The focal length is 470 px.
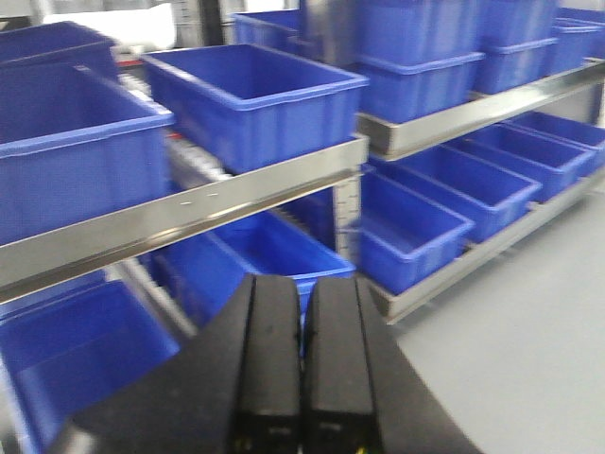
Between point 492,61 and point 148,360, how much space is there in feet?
4.112

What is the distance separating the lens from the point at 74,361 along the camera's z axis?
3.757 ft

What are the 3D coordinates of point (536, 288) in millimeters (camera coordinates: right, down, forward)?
(934, 317, 1816)

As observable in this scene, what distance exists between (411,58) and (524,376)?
99.4 cm

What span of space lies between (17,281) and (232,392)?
0.778 m

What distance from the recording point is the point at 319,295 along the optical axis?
0.110 meters

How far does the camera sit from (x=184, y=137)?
1.124m

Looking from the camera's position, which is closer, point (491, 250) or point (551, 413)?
point (551, 413)

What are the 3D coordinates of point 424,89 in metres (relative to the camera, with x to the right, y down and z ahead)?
(0.341, -0.300, 1.218)

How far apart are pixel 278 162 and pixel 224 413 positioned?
94.2 centimetres

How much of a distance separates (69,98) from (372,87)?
72.5 cm

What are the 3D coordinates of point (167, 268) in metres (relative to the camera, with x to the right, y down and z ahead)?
(-0.338, 0.170, 1.271)

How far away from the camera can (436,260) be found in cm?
148.7

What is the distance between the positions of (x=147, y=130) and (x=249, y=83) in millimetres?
599

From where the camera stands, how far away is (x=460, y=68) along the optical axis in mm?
1282

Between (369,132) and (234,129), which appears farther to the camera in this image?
(369,132)

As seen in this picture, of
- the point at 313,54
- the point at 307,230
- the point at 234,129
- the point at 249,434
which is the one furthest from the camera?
the point at 307,230

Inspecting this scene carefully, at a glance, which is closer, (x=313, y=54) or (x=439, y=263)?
(x=313, y=54)

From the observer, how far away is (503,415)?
4.227 ft

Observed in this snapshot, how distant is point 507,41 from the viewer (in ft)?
4.182

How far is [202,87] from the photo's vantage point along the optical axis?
929 mm

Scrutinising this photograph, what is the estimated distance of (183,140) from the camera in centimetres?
111.5

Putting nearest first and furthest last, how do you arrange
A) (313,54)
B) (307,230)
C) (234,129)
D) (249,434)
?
(249,434)
(234,129)
(313,54)
(307,230)
